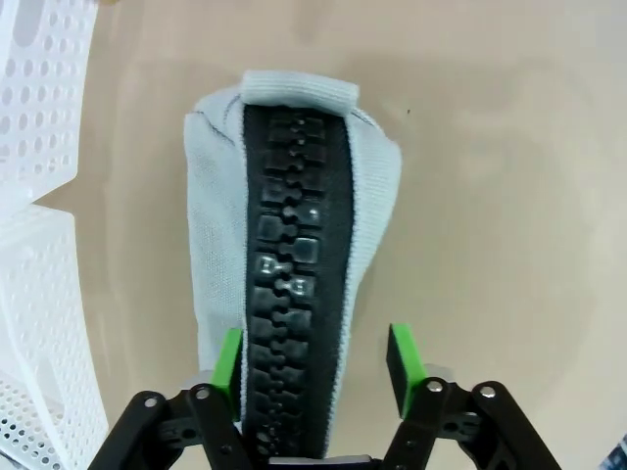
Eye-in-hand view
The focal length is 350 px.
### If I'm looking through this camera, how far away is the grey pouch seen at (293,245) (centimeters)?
9.8 centimeters

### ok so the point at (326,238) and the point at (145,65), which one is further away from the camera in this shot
the point at (145,65)

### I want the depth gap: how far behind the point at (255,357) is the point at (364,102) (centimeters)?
4.4 centimeters

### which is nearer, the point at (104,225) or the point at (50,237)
the point at (50,237)

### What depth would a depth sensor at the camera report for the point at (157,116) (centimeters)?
15.4 centimeters

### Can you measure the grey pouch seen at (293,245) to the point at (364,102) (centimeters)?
8.4 centimeters

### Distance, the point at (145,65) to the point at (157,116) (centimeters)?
2.7 centimeters

